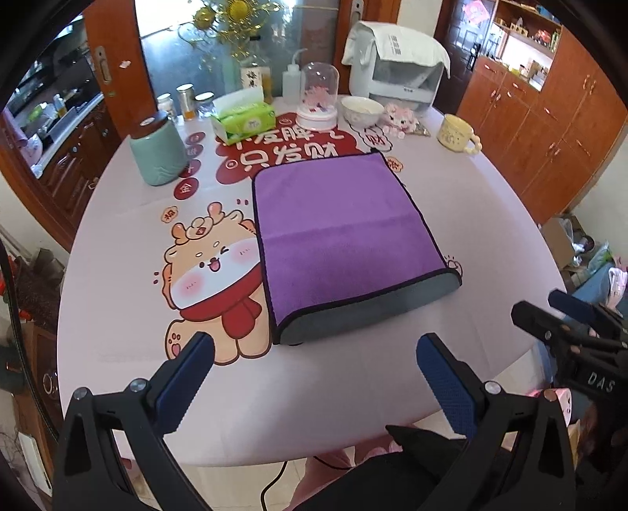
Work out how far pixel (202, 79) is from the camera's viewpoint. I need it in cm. 53.1
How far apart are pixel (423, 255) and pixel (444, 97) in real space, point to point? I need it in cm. 326.3
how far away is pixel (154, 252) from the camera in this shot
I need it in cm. 34.5
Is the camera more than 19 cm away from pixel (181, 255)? Yes.
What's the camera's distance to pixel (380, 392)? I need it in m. 0.271
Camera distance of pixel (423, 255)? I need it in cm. 36.9
